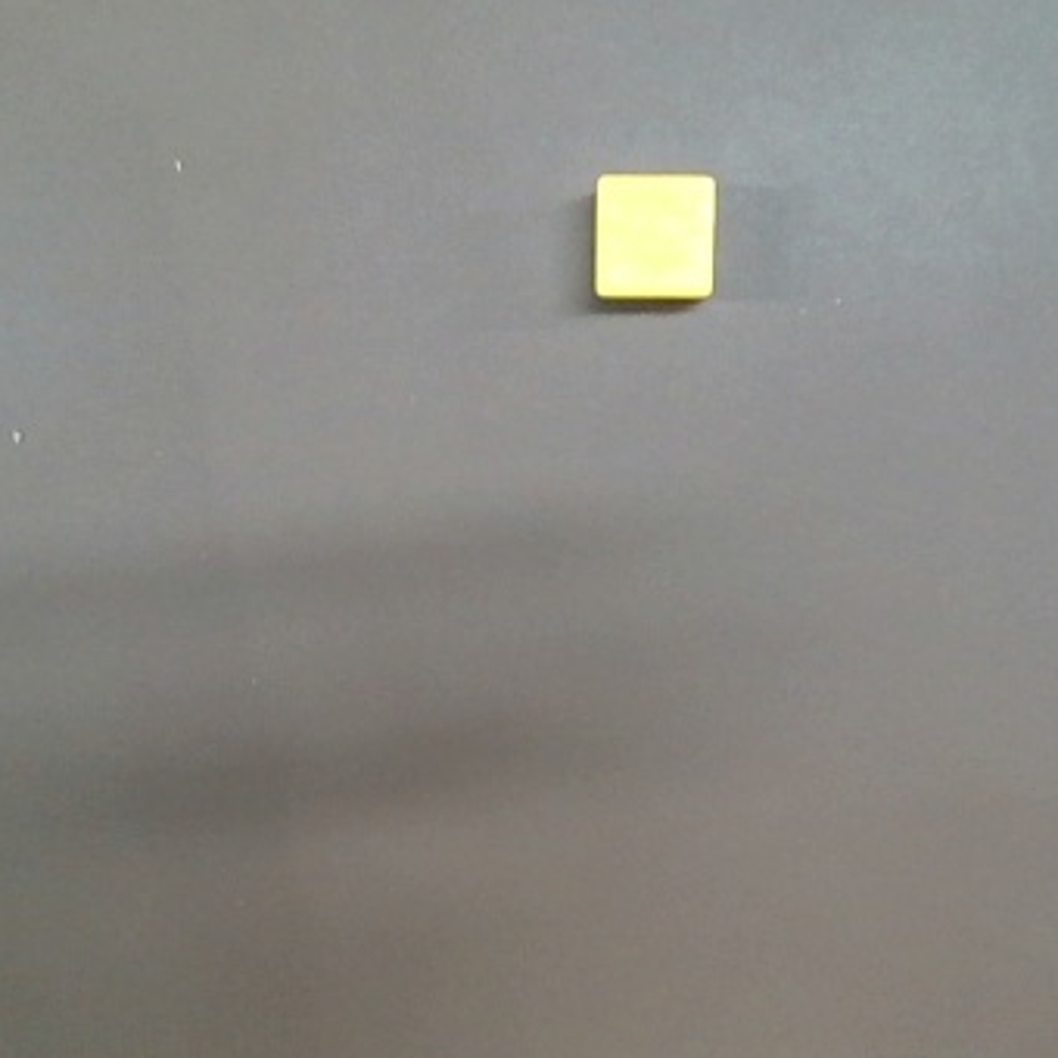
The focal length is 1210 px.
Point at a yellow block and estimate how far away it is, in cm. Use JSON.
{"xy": [655, 216], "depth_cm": 51.0}
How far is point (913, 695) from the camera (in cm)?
60.7
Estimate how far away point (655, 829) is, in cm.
63.1
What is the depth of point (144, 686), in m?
0.622
